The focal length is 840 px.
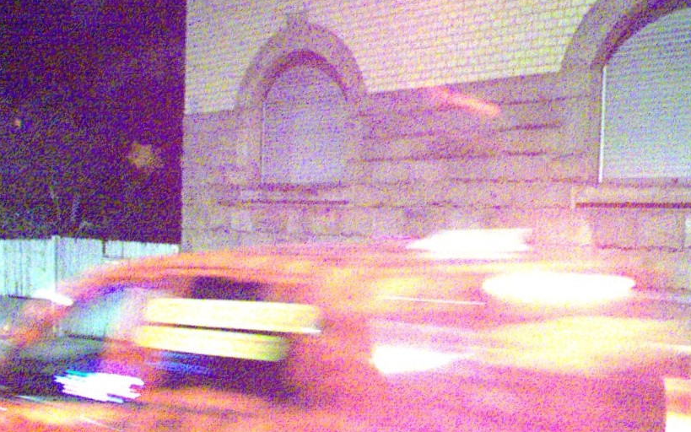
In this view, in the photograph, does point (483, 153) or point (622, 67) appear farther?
point (483, 153)

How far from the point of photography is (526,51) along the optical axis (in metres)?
7.34

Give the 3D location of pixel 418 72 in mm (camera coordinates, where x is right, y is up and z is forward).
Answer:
(728, 1371, 8285)

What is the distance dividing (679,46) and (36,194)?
46.5ft

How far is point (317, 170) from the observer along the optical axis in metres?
9.63

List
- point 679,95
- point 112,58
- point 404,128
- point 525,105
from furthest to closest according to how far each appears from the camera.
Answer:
point 112,58, point 404,128, point 525,105, point 679,95

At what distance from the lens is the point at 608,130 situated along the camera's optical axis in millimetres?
6948

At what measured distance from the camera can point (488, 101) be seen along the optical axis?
7.61 meters

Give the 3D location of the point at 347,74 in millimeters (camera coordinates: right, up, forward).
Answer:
(44, 1445, 8938)

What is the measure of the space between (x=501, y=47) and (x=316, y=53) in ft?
9.28

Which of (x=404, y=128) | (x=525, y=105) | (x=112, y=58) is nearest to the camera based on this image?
(x=525, y=105)

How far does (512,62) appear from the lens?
744 centimetres

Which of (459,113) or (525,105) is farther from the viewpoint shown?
(459,113)

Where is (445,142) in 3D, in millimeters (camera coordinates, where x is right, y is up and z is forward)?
(966, 680, 7955)

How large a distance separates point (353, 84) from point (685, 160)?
3.71 m

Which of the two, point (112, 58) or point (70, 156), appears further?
point (112, 58)

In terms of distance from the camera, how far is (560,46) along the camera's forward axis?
712 cm

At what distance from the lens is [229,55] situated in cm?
1057

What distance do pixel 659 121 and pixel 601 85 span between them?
0.58m

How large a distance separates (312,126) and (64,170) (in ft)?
32.0

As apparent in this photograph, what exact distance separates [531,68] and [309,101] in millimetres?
3236

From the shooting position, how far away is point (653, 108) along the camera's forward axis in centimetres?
667

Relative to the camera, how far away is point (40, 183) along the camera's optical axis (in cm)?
1819
